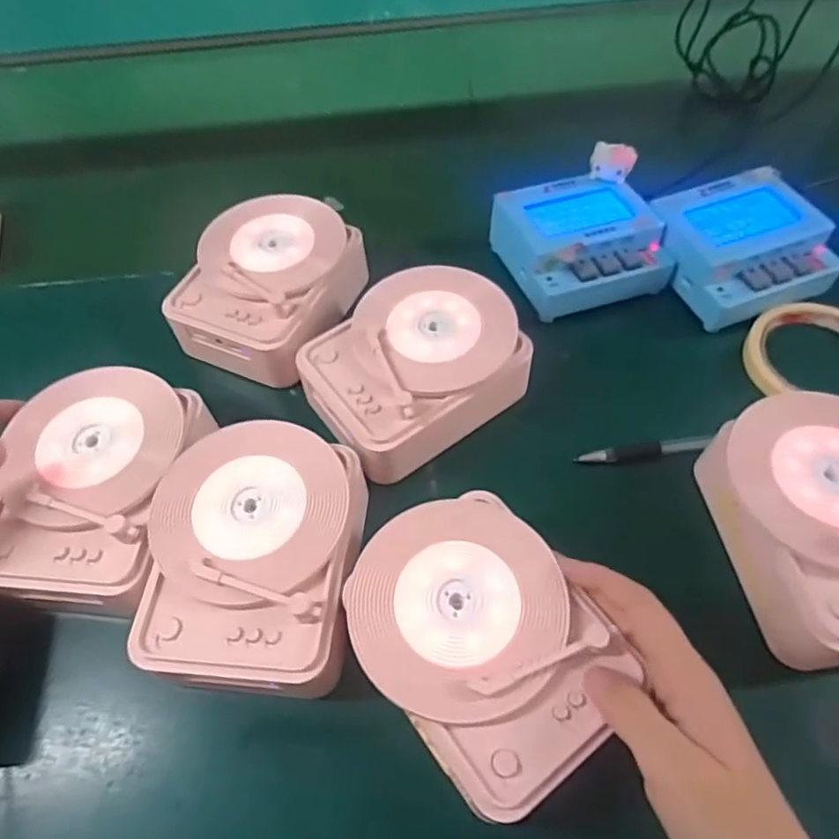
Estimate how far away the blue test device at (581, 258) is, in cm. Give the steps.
Endpoints: (502, 264), (661, 220)
Real size ≈ 12.0 cm
Apparent size = √((661 − 502)² + (264 − 220)²) = 165 px
Focal length ≈ 600 px
Distance from the camera = focal length × real size / apparent size = 600 × 12.0 / 165 = 43.6 cm
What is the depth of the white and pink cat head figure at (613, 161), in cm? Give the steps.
Endpoints: (589, 159), (637, 159)
Real size ≈ 3.5 cm
Apparent size = 637 − 589 = 48 px
Distance from the camera = focal length × real size / apparent size = 600 × 3.5 / 48 = 43.8 cm
